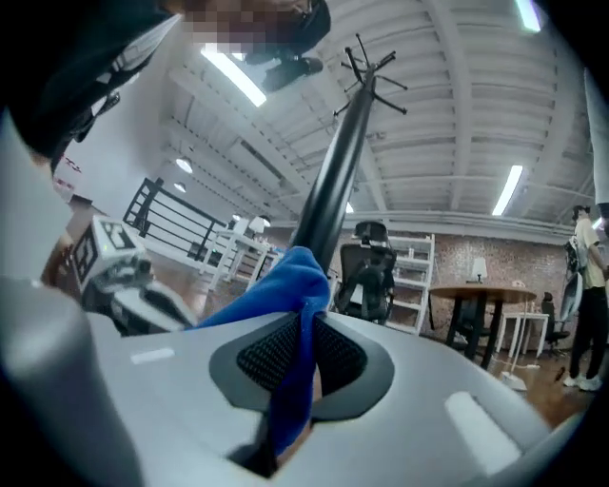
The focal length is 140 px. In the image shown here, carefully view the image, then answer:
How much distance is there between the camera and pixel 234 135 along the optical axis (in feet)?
8.963

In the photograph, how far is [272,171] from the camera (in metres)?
3.336

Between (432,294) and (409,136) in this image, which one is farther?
(409,136)

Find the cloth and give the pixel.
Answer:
[286, 286]

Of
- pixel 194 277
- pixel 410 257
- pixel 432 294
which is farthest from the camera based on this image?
pixel 410 257

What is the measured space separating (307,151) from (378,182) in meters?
1.559

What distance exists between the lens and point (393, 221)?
3.368 m

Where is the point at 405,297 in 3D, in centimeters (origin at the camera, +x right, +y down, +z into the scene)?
(205.0, 115.8, 253.3)

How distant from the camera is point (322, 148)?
8.360 feet

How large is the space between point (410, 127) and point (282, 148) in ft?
8.215

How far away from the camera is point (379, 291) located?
1080 mm

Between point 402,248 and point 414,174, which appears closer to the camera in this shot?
point 414,174

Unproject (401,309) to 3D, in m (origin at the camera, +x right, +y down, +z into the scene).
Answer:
(1.947, 1.412, 2.504)

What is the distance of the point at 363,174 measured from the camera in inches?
109.97

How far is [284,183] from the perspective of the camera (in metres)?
3.811

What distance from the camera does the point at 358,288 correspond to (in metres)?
1.097

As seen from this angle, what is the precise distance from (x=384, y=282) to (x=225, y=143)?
4.494 meters

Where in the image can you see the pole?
(333, 182)

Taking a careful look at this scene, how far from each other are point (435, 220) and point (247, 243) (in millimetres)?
3814
